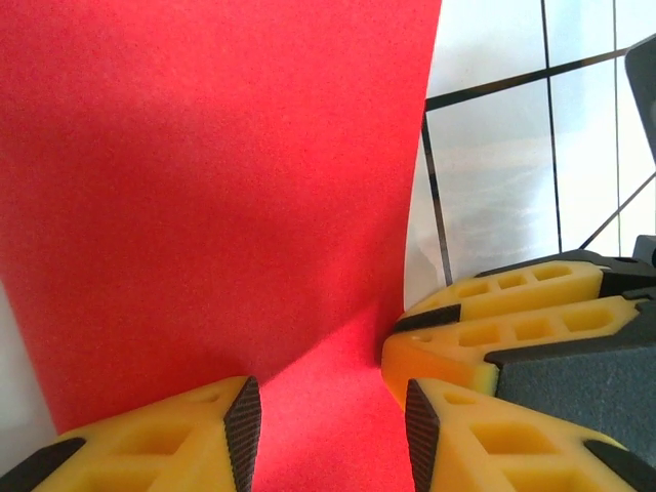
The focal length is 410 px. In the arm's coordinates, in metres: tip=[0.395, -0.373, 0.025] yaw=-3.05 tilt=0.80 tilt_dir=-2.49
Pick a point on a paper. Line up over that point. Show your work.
Paper: pixel (216, 196)
Where the gripper would land: (295, 378)
Gap right in the picture ~ -0.023 m
Gap up in the picture ~ 0.046 m
Picture right, in the arm's axes = (cos(yaw), sin(yaw)) = (cos(-3.05), sin(-3.05)) = (-0.996, -0.091)
Picture up, in the arm's axes = (-sin(yaw), cos(yaw)) = (0.091, -0.996)
Move = gap right * picture right + gap up * picture up = -0.023 * (-0.996, -0.091) + 0.046 * (0.091, -0.996) = (0.027, -0.044) m
Goal = tip + move = (0.395, -0.373) + (0.027, -0.044) = (0.422, -0.417) m
Distance to move = sqrt(0.027**2 + (-0.044)**2) = 0.052 m
Lined up before the move (within 0.02 m)? 0.052 >= 0.02, so no
